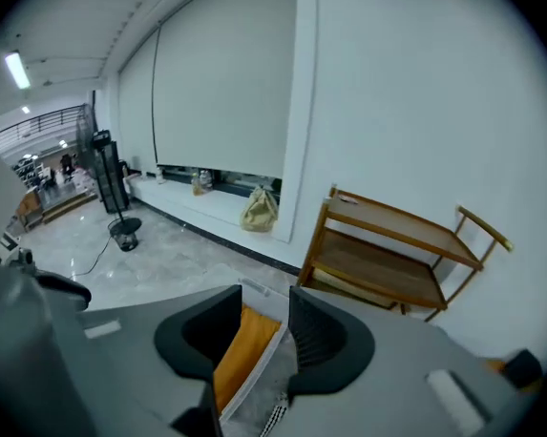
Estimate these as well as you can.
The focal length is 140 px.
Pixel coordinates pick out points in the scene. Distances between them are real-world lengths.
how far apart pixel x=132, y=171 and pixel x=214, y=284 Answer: approx. 3.099 m
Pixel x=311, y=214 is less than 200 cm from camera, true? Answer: yep
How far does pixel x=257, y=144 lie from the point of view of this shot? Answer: approx. 0.893 m
